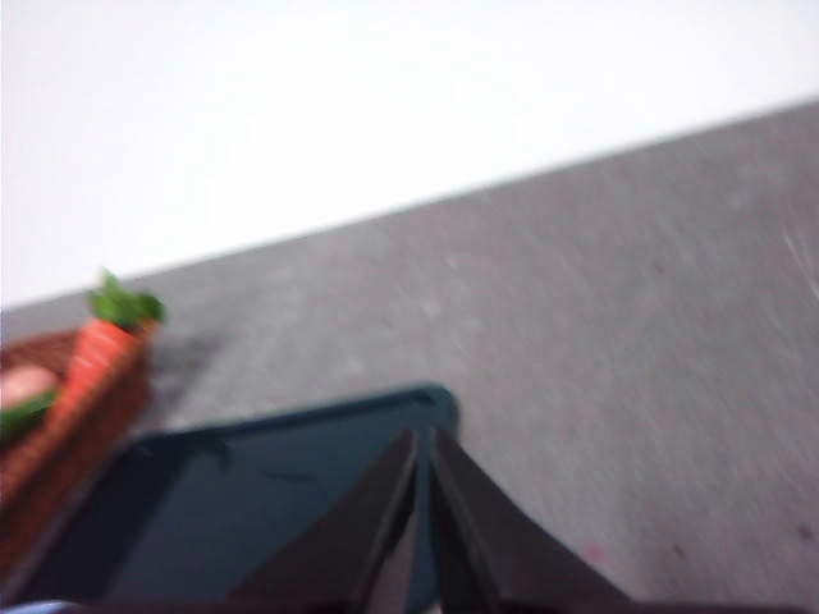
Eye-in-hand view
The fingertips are 16.2 cm off the work surface.
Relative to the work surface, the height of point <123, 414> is 1.9 cm.
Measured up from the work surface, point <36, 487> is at 3.8 cm.
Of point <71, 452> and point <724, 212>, point <724, 212> is lower.
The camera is 24.5 cm above the work surface.
